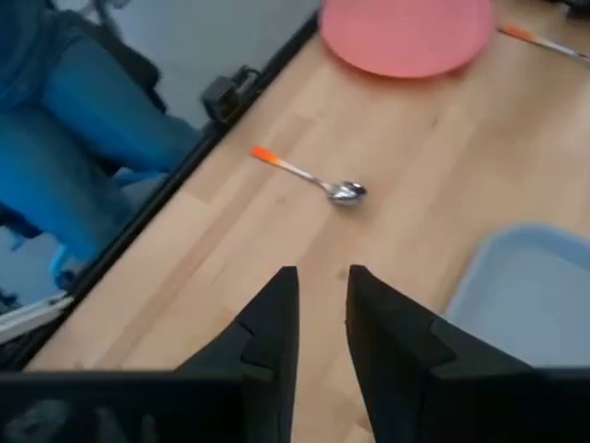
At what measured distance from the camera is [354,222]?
481 mm

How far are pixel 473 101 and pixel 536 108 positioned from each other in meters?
0.077

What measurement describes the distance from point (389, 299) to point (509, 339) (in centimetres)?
39.8

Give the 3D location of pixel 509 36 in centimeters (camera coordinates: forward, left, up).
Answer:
(58.3, -30.8, 26.7)

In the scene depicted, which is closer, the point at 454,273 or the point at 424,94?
the point at 454,273

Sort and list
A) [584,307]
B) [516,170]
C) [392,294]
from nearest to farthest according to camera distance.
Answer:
[392,294] < [584,307] < [516,170]

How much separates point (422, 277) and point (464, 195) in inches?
4.66

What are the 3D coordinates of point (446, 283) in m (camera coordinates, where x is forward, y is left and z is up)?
(0.442, -0.166, -0.068)

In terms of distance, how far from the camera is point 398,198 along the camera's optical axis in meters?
0.489

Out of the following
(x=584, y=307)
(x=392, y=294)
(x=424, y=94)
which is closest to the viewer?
(x=392, y=294)

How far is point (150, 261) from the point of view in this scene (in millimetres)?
482

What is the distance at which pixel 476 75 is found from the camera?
558 millimetres

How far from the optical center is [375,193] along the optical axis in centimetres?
49.4

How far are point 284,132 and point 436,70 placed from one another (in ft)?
0.753

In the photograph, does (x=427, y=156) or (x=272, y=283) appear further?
(x=427, y=156)

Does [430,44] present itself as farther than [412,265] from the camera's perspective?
Yes

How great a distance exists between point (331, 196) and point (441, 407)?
0.442 meters

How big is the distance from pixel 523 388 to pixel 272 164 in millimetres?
496

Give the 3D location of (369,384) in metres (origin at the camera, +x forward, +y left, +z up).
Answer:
(0.086, -0.016, -0.035)

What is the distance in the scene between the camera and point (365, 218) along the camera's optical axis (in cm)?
48.2

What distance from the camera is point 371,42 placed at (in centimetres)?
60.1

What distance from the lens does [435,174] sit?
499 millimetres

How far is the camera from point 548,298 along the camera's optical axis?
426 mm
